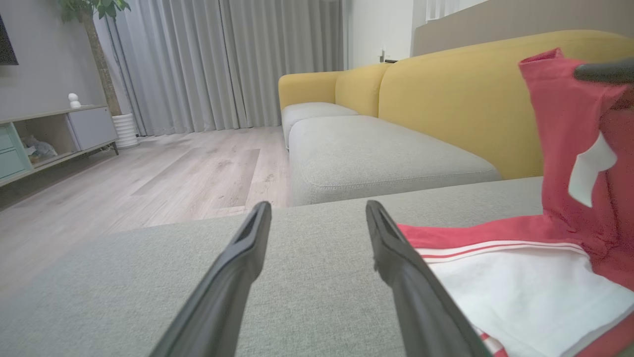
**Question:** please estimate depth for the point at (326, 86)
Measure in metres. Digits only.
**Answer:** 2.59

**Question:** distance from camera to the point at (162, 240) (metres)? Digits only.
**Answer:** 0.34

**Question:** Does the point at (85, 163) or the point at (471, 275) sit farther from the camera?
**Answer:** point at (85, 163)

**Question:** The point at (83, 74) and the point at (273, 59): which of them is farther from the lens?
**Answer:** point at (273, 59)

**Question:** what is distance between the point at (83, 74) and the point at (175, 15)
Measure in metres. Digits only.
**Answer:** 1.26

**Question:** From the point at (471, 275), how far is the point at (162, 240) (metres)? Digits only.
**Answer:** 0.38

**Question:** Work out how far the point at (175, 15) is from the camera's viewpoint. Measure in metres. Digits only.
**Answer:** 2.85

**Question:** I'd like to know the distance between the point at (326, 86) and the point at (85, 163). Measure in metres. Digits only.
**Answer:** 2.43

